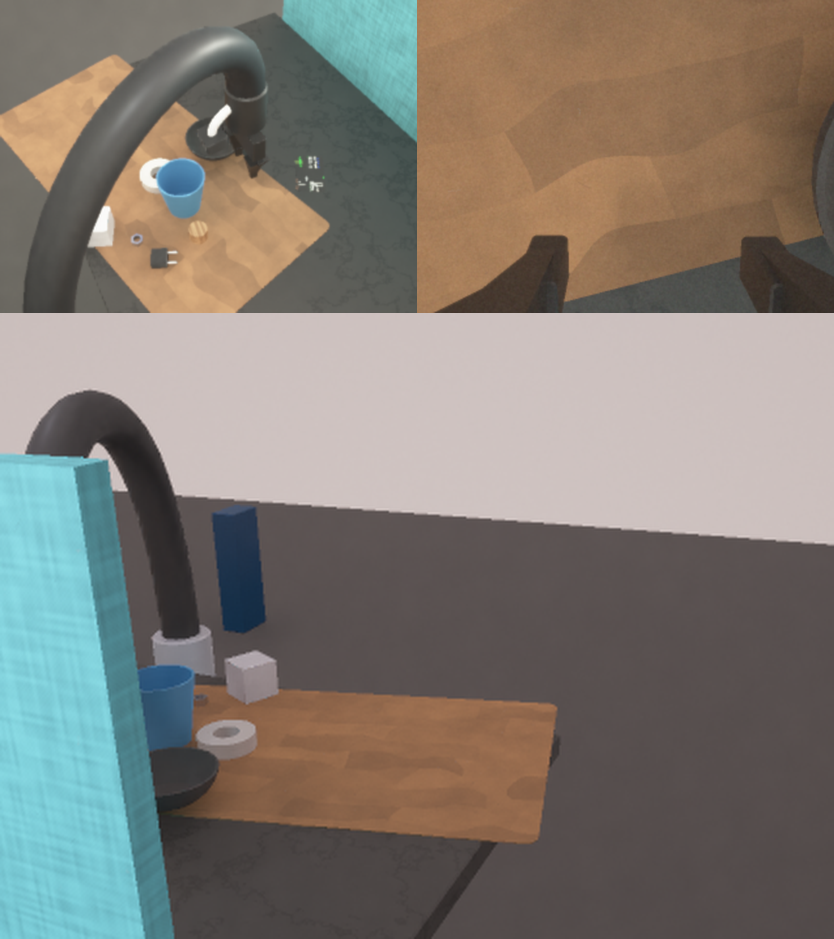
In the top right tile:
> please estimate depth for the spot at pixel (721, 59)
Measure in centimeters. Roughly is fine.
16 cm
